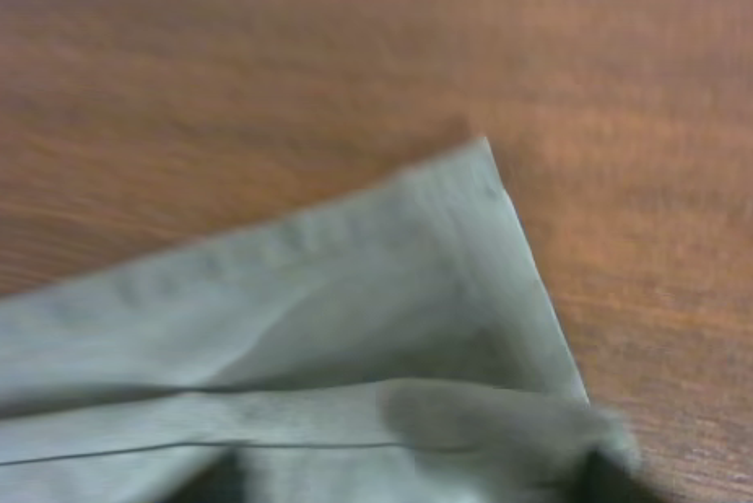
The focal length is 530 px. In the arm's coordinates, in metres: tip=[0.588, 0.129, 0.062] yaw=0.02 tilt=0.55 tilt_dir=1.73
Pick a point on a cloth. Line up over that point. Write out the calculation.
Cloth: at (334, 344)
Going straight down, the gripper lands at: (429, 409)
Offset right in the picture ~ -0.032 m
Offset up in the picture ~ 0.020 m
Picture right, in the arm's axes = (cos(yaw), sin(yaw)) = (cos(0.02), sin(0.02)) = (1.000, 0.020)
Picture up, in the arm's axes = (-sin(yaw), cos(yaw)) = (-0.020, 1.000)
Move = offset right * picture right + offset up * picture up = -0.032 * (1.000, 0.020) + 0.020 * (-0.020, 1.000) = (-0.032, 0.019) m
New position = tip + move = (0.588, 0.129) + (-0.032, 0.019) = (0.556, 0.148) m
Distance to move = sqrt((-0.032)**2 + 0.019**2) = 0.037 m
Lined up before the move (within 0.02 m)? 0.037 >= 0.02, so no
